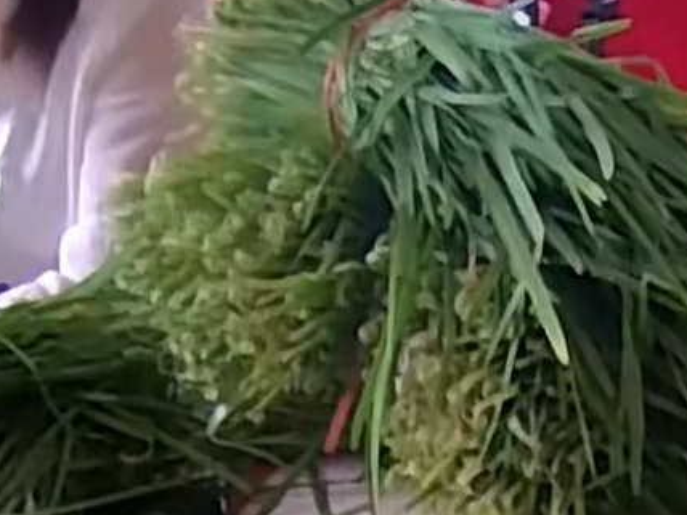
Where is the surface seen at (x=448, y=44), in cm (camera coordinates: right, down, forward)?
(4.9, -9.9, 57.2)

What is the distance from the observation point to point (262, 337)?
0.614 metres

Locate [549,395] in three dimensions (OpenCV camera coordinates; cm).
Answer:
(9.1, 6.1, 53.8)

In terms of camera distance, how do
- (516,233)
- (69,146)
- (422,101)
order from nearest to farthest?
1. (516,233)
2. (422,101)
3. (69,146)

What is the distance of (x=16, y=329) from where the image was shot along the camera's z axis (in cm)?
72.1

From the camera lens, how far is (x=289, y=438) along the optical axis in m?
0.718

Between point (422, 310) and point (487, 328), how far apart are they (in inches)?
1.55

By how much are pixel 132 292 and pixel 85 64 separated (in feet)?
1.164

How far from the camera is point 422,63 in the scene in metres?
0.589

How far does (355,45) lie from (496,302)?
0.573 feet

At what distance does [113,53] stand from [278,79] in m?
0.391

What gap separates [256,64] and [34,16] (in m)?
0.436

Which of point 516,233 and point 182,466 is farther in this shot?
point 182,466

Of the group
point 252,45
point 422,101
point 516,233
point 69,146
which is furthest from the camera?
point 69,146

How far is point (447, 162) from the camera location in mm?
562

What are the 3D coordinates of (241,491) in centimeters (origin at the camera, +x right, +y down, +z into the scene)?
(-5.4, 12.6, 66.8)

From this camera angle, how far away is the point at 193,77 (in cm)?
69.5

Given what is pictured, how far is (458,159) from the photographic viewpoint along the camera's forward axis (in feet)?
1.832

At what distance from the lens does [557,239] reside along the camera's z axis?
1.730 ft

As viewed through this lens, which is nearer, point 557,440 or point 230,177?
point 557,440

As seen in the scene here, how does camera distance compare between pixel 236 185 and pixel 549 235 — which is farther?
pixel 236 185

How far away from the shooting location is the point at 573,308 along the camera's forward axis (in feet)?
1.776

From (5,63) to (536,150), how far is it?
646mm
